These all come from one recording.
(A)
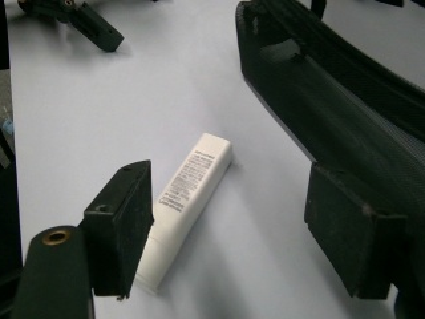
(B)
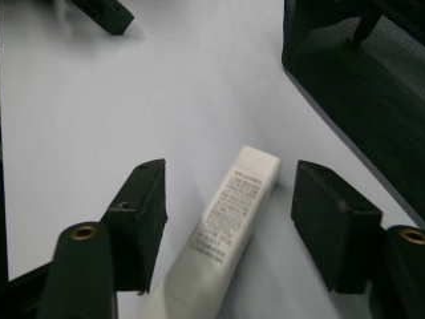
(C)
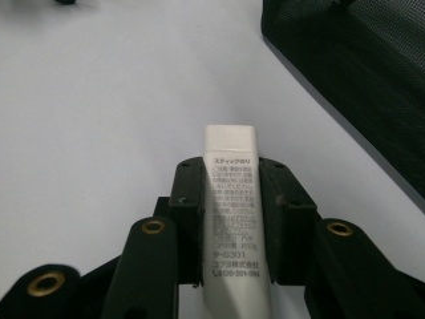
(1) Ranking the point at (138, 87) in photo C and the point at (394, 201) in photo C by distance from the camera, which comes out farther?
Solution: point at (138, 87) in photo C
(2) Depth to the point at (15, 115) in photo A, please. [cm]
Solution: 21.9
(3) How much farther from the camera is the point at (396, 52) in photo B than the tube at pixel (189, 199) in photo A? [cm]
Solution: 3.7
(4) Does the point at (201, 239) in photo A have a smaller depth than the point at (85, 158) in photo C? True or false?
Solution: false
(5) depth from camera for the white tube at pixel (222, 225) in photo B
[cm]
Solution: 11.1
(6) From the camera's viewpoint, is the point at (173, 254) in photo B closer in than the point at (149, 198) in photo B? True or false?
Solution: false
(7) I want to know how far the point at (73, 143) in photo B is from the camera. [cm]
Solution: 16.4
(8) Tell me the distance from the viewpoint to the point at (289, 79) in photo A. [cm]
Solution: 22.3
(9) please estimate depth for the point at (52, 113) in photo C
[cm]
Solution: 13.9
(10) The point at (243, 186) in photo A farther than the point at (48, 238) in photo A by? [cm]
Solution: 10.8
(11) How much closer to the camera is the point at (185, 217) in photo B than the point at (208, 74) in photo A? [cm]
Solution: 9.9
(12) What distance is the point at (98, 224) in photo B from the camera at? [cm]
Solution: 6.8
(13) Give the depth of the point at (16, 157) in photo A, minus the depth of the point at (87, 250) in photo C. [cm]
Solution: 8.7
